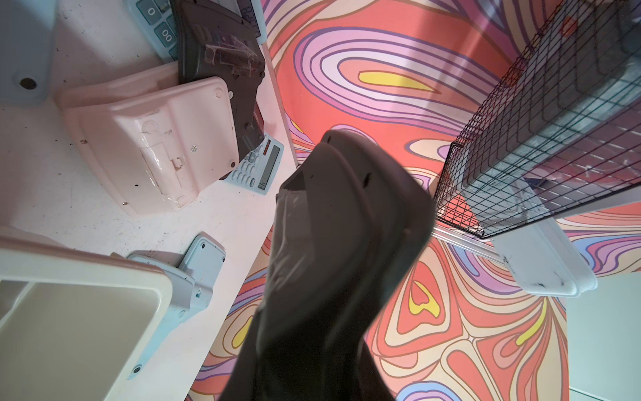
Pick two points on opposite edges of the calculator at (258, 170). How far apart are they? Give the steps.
True size ≈ 12.8 cm
Edges: (244, 187), (282, 144)
Size in pixels = √((282 - 244)² + (187 - 144)²) = 57 px
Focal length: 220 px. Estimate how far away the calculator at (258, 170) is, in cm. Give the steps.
Depth = focal length · true size / size in pixels = 220 · 12.8 / 57 = 49.4 cm
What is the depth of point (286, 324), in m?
0.06
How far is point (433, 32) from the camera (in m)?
0.32
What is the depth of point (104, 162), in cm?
20.3
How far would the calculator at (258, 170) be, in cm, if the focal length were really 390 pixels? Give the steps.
Depth = focal length · true size / size in pixels = 390 · 12.8 / 57 = 87.6 cm
